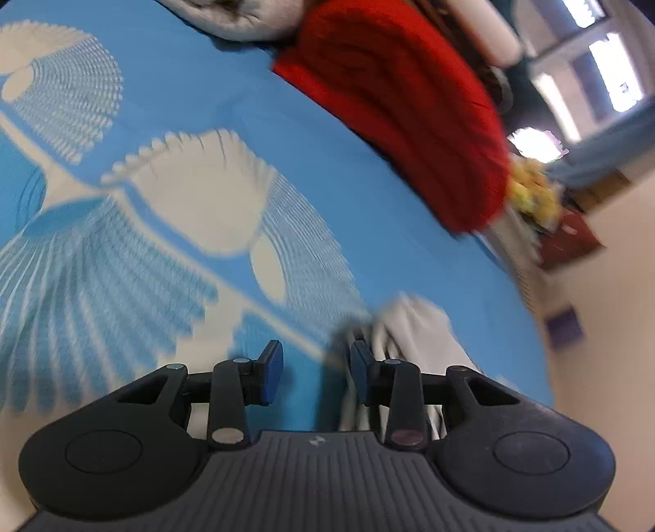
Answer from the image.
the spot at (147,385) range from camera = 8.0 centimetres
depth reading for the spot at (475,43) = 41.3 centimetres
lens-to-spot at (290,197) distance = 30.3 centimetres
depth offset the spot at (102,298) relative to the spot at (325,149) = -26.8 centimetres
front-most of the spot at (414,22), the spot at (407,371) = the spot at (407,371)
